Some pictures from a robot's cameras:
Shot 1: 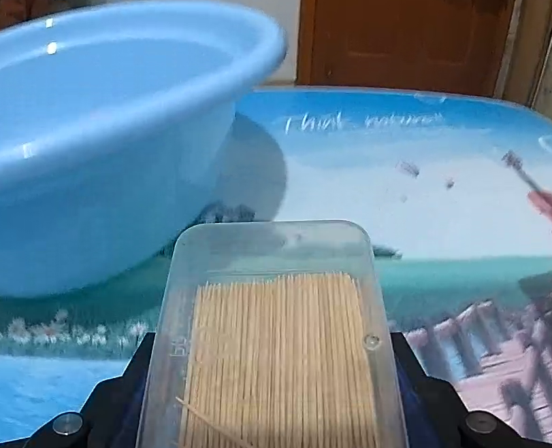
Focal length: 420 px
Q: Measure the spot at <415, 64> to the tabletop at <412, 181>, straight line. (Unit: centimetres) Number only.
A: 154.2
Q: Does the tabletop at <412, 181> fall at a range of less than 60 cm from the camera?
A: yes
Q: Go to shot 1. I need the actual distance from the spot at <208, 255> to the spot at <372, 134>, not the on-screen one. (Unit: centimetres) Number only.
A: 22.0
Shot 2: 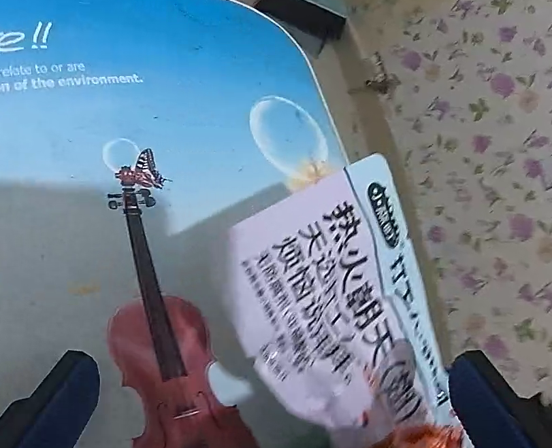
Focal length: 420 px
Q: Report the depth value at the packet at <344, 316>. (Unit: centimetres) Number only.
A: 10.5
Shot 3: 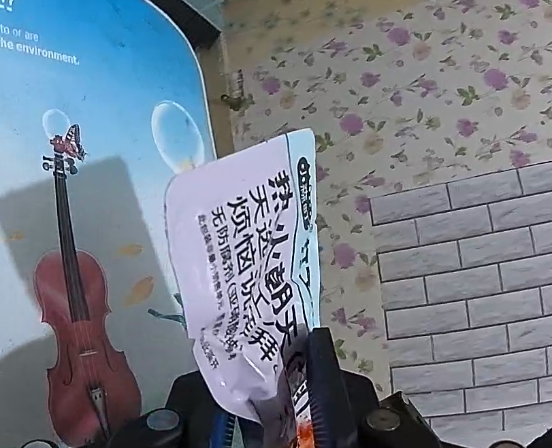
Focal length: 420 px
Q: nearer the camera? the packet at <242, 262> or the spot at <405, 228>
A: packet at <242, 262>
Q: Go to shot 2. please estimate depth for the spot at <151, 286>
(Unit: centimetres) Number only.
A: 13.4
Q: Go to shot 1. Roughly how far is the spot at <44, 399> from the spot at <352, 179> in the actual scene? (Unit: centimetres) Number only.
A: 21.4
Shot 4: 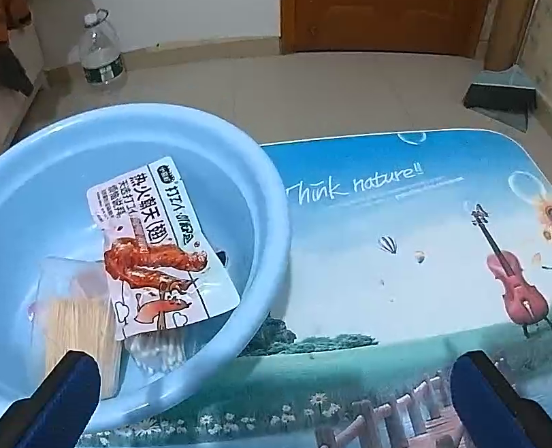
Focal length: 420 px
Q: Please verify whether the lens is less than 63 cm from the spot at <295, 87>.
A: no
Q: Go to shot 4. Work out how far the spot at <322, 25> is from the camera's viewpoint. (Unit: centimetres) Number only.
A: 155.0
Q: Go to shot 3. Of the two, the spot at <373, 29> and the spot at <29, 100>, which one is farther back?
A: spot at <373, 29>
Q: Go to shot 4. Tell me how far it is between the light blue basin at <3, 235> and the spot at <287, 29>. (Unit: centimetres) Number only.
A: 151.1
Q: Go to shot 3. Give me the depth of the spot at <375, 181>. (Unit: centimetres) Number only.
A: 110.1
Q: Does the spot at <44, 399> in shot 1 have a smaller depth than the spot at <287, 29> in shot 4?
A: yes
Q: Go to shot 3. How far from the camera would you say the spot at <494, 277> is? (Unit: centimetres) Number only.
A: 92.5
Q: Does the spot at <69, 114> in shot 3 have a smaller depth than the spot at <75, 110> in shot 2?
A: no
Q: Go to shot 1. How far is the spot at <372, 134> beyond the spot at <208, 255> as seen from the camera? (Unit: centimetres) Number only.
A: 17.9
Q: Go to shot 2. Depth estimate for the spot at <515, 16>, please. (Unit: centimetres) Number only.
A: 88.1
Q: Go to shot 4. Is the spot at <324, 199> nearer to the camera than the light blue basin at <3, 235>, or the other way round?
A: light blue basin at <3, 235>
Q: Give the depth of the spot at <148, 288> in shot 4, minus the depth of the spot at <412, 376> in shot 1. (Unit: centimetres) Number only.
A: 13.9
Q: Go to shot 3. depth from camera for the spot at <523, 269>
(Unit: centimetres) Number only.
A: 89.3
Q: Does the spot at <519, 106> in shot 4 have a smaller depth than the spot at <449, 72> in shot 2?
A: no
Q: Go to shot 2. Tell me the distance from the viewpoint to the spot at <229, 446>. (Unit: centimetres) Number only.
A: 12.6
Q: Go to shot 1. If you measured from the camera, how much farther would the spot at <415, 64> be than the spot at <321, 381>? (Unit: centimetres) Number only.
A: 148.3
